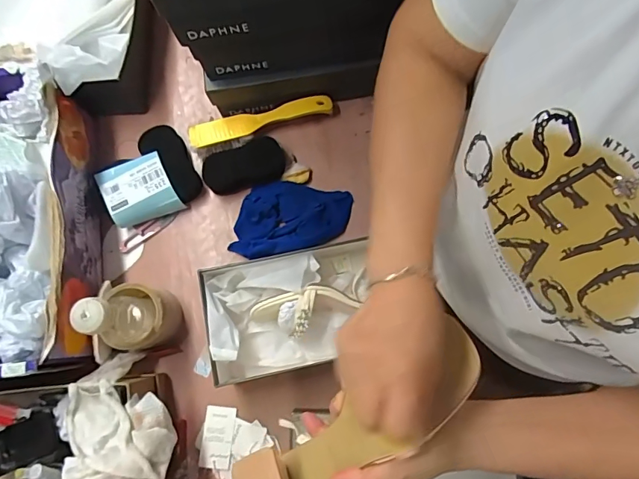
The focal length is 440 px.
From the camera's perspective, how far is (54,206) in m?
0.55

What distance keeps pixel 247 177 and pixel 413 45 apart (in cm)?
37.0

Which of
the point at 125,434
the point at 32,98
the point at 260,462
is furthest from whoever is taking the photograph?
the point at 32,98

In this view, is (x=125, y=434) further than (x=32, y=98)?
No

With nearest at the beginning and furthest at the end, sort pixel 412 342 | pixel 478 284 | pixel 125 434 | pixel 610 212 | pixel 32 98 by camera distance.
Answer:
pixel 610 212 < pixel 412 342 < pixel 478 284 < pixel 125 434 < pixel 32 98

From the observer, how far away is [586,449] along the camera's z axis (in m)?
0.33

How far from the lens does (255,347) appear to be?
0.62m

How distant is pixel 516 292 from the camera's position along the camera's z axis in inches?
13.56

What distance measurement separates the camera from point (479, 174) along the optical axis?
318 millimetres

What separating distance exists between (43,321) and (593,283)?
551 millimetres

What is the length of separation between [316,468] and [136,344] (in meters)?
0.32

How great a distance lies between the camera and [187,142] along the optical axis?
694mm

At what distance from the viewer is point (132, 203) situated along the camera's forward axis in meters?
0.65

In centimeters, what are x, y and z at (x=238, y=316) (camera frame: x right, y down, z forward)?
(-11.6, 11.1, 62.8)

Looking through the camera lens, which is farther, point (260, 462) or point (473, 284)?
point (473, 284)

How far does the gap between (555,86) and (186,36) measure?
1.411 ft

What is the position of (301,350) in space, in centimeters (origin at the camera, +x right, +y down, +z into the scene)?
(-2.6, 15.6, 61.6)

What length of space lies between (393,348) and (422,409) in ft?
0.15

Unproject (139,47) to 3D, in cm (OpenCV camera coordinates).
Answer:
(-32.6, -34.8, 79.5)

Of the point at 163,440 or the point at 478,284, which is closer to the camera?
the point at 478,284

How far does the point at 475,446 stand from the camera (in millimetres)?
348

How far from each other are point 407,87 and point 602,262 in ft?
0.60

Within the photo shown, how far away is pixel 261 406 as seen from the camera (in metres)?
0.63
